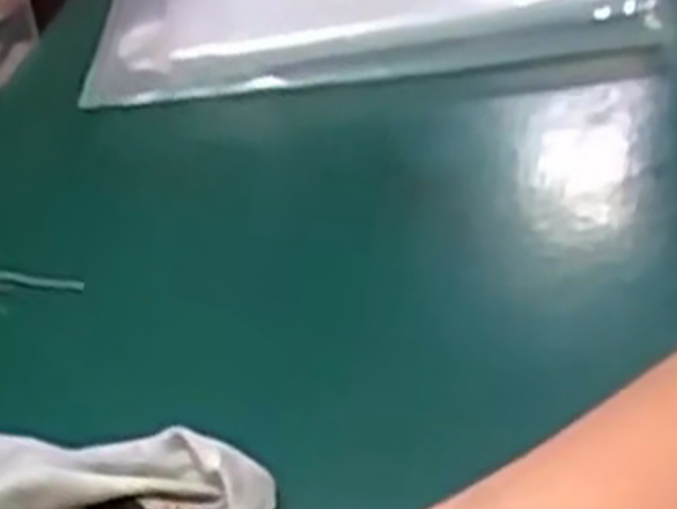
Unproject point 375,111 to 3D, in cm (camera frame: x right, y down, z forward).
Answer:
(1.6, -6.2, 61.9)

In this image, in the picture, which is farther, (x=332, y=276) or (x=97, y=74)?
(x=97, y=74)

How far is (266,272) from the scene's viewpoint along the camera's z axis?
22.84 inches

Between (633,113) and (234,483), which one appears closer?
(234,483)

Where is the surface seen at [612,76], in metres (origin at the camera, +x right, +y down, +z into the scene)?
(0.118, -0.077, 0.615)

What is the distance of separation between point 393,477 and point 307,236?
0.10 meters

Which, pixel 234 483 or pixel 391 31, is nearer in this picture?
pixel 234 483

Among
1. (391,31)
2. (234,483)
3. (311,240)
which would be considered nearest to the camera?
(234,483)

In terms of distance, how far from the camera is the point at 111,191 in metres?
0.58

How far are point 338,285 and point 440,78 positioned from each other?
0.11m

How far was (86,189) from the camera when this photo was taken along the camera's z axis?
58.1 cm

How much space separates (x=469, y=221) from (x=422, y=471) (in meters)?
0.11

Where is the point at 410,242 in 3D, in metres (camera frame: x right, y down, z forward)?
(0.028, -0.005, 0.569)

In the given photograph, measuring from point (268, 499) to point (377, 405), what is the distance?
207mm

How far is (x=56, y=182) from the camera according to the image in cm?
58.2

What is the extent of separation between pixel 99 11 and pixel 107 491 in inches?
16.59

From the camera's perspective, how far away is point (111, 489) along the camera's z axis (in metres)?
0.38

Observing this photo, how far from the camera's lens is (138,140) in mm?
596

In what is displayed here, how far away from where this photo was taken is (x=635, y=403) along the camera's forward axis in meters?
0.30

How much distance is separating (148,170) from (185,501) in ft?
0.75

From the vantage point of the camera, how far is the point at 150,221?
22.83 inches

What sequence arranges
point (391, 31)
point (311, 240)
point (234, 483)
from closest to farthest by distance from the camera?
point (234, 483) < point (311, 240) < point (391, 31)

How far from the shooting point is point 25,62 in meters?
0.69
